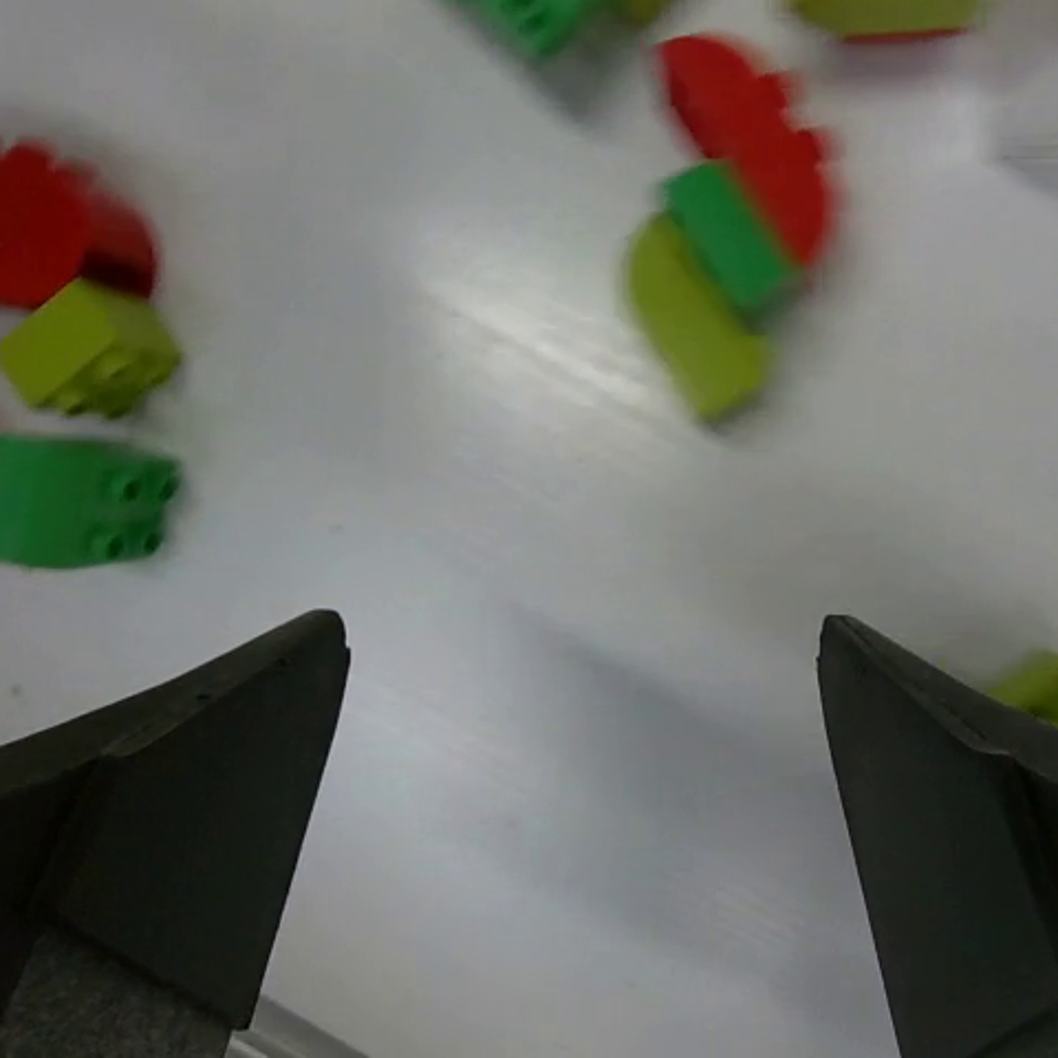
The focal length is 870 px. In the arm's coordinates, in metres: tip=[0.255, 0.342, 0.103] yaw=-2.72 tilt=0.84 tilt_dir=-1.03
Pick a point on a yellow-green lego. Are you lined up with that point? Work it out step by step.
Yellow-green lego: pixel (95, 351)
Where the gripper would land if it went straight down: (636, 581)
Error right in the picture: about -0.135 m
Error up in the picture: about 0.060 m
Picture right, in the arm's axes = (cos(yaw), sin(yaw)) = (cos(-2.72), sin(-2.72)) = (-0.912, -0.409)
Picture up, in the arm's axes = (-sin(yaw), cos(yaw)) = (0.409, -0.912)
Move = error right * picture right + error up * picture up = -0.135 * (-0.912, -0.409) + 0.060 * (0.409, -0.912) = (0.148, 0.000) m
New position = tip + move = (0.255, 0.342) + (0.148, 0.000) = (0.403, 0.342) m
Length of the move = sqrt(0.148^2 + 0.000^2) = 0.148 m
Lined up (within 0.02 m)? 0.148 >= 0.02, so no
